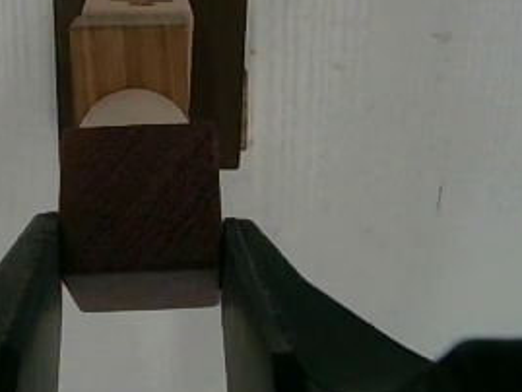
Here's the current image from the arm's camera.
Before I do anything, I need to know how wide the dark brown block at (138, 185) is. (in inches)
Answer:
roughly 1.1 in
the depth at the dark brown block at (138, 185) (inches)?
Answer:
Roughly 5.6 in.
